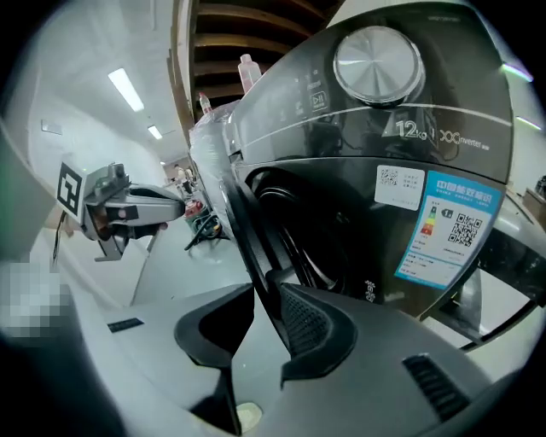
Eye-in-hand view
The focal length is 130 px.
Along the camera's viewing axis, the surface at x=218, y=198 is 87 centimetres out.
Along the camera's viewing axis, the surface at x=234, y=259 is 108 centimetres out.
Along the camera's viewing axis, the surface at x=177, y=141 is 357 centimetres out.
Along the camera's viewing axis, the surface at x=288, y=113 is 13 centimetres out.
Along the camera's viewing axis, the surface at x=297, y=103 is 11 centimetres out.
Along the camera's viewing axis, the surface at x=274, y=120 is 15 centimetres out.
